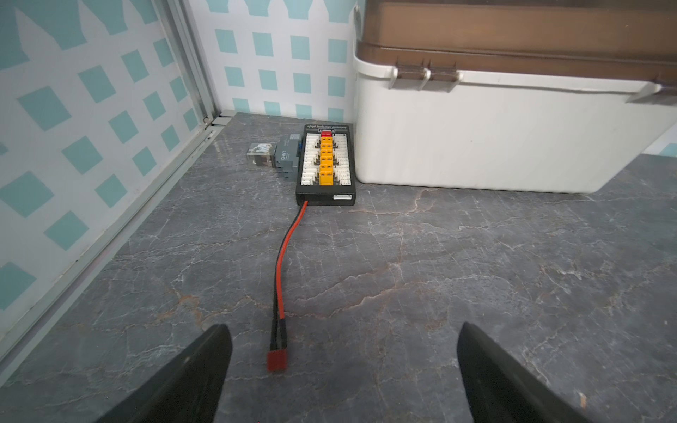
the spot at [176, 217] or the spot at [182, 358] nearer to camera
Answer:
spot at [182, 358]
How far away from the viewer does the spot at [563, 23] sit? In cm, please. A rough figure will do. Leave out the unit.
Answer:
18
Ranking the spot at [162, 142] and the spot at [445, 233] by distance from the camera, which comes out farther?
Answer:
spot at [162, 142]
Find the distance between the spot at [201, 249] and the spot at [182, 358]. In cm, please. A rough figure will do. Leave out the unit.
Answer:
18
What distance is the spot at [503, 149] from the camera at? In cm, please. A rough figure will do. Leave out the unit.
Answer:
25
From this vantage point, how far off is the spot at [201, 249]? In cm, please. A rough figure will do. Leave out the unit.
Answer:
23
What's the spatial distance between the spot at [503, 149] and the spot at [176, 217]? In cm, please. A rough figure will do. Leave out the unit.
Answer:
35
